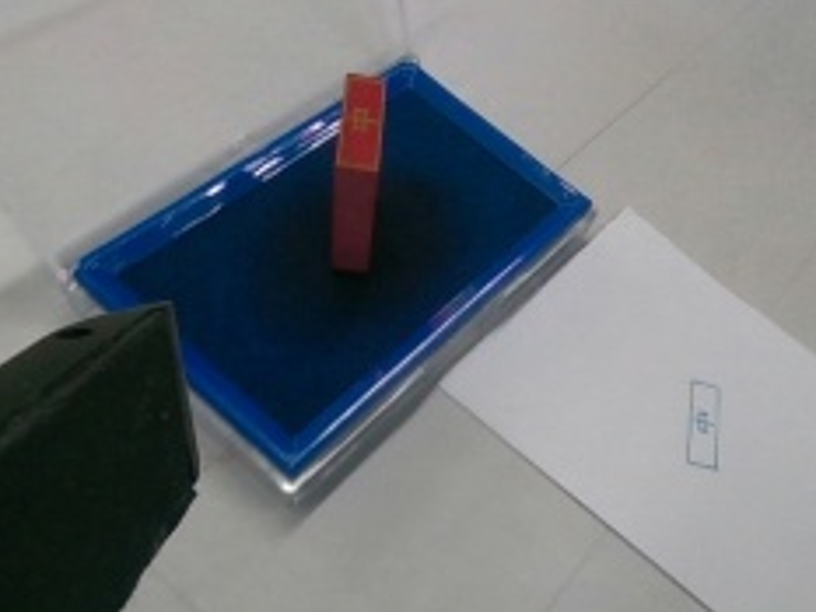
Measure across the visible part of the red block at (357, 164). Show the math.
Actual size ≈ 5.2 cm
Edge pixels: (346, 271), (368, 76)
Size in the image = √((368 - 346)² + (271 - 76)²) = 196 px
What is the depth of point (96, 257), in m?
0.199
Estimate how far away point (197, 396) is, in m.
0.192
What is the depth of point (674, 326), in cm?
25.5
